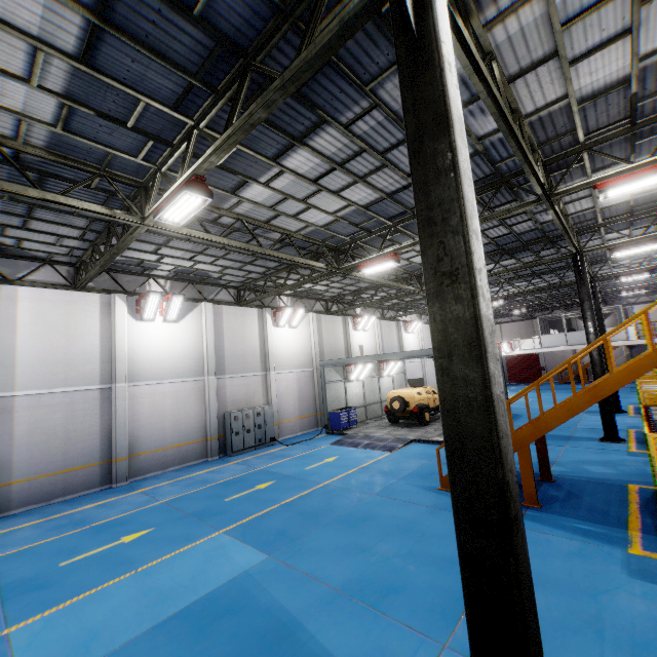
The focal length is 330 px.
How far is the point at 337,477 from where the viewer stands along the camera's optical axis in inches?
475

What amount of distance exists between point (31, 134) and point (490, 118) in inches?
381

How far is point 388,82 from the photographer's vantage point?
6.16 m

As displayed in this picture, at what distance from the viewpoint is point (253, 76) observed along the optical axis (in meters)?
5.79

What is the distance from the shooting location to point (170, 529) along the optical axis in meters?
9.02

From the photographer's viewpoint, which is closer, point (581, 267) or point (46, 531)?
point (46, 531)

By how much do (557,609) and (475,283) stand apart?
18.9 feet

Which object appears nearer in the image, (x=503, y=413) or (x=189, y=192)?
(x=503, y=413)

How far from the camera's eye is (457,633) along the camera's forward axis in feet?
15.7

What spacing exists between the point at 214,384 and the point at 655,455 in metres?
16.2

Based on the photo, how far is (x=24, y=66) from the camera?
207 inches

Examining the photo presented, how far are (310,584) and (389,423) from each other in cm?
1546

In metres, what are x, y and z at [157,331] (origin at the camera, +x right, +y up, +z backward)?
(-8.06, -0.12, -15.50)

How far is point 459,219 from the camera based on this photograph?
2.77 m

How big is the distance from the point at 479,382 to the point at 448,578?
5.44 metres

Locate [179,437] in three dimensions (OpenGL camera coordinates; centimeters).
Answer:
(-705, -516, -1551)

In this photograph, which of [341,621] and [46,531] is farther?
[46,531]

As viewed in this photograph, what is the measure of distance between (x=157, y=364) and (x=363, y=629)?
44.8 feet

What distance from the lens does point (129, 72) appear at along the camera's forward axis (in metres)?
5.52

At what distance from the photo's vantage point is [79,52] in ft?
16.8

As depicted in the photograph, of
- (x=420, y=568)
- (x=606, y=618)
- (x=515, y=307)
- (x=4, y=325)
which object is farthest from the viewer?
(x=515, y=307)

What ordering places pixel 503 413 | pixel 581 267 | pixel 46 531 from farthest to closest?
pixel 581 267, pixel 46 531, pixel 503 413

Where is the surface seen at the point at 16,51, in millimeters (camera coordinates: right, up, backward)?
(-4772, 4237, -5031)
